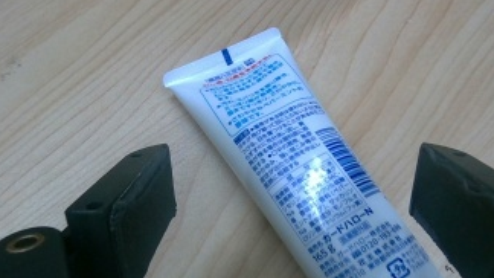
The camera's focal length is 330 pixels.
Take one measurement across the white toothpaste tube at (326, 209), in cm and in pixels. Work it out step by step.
True size ≈ 3.8 cm
Endpoints: (282, 239), (371, 180)
Apparent size = √((371 − 282)² + (239 − 180)²) = 107 px
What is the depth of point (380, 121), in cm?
16.0
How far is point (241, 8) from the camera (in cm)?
17.7
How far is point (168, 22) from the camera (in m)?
0.172
